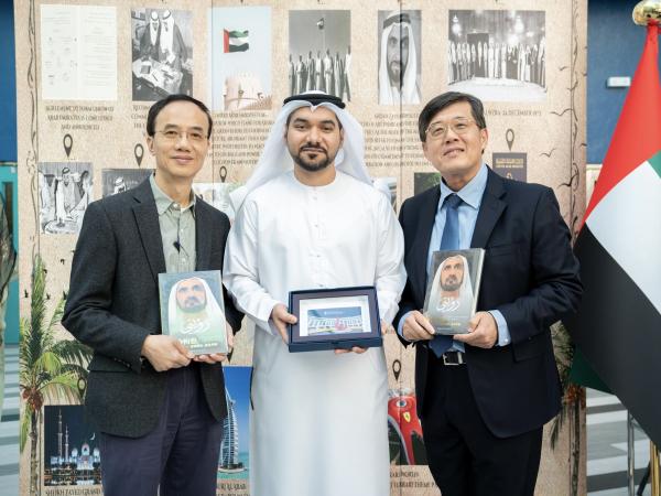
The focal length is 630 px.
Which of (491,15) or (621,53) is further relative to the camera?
(621,53)

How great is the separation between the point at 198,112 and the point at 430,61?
203 centimetres

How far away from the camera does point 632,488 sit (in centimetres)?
384

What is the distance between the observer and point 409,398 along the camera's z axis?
4.10 meters

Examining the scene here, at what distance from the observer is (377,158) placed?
13.3 feet

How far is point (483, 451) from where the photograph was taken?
2.48 m

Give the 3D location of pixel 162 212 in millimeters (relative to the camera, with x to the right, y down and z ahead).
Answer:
(-660, -141, 2465)

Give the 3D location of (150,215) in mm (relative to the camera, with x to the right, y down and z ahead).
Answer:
(-687, -124, 2393)

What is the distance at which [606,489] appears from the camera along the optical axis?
4828mm

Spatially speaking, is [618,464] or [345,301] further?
[618,464]

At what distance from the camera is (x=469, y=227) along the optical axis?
2576 mm

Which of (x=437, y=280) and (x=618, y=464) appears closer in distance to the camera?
(x=437, y=280)

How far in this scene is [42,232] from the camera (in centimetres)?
404

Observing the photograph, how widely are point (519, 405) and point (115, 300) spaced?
1608 millimetres

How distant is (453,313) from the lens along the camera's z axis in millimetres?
2336

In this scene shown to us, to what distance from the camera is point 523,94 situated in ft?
13.2

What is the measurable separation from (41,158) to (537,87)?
10.5ft

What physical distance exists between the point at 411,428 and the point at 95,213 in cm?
260

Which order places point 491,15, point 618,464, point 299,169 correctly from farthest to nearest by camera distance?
point 618,464, point 491,15, point 299,169

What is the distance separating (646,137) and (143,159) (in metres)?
2.98

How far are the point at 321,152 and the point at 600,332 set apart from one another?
6.00ft

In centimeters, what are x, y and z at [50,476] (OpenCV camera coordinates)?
(-181, 147, 404)

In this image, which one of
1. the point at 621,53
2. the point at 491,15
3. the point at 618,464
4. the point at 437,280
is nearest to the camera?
the point at 437,280
